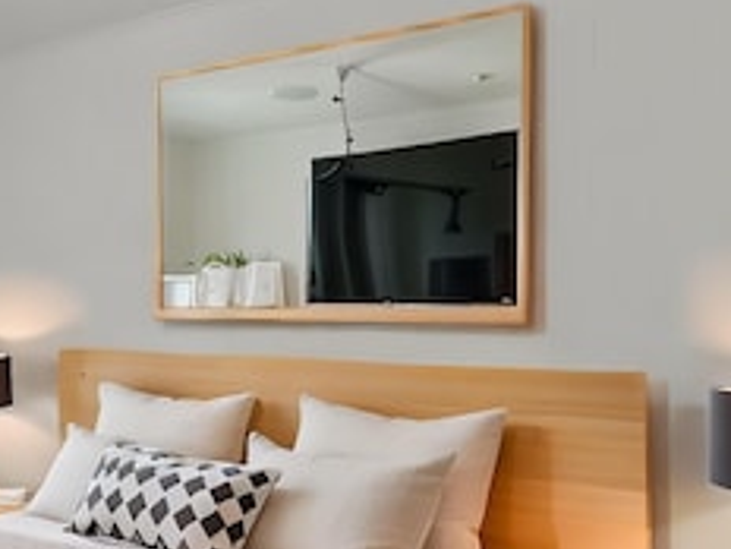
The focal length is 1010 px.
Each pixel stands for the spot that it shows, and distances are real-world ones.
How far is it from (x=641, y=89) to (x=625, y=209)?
33 centimetres

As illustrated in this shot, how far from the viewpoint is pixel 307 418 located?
3.25 m

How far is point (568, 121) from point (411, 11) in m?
0.63

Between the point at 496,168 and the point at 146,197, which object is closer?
the point at 496,168

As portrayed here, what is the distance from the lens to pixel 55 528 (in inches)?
123

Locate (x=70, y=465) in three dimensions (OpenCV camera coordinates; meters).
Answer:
(-1.00, 0.65, 3.32)

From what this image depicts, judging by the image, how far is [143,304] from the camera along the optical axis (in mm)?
3911

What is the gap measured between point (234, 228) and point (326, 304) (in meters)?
0.46

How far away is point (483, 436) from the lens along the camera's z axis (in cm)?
302

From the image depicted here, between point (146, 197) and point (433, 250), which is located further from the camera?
point (146, 197)

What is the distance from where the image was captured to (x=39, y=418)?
412 cm

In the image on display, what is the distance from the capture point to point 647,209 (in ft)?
10.0

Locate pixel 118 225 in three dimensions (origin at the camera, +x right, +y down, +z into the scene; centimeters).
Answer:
(-100, -20, 398)

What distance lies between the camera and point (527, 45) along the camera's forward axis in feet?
10.4

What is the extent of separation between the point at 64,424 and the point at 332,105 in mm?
1689

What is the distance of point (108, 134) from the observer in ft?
13.2

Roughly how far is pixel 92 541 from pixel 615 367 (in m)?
1.59

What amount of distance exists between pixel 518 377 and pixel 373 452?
1.56ft

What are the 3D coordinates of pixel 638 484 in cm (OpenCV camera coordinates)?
(68, 56, 293)

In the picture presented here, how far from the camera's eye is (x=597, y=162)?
10.3ft
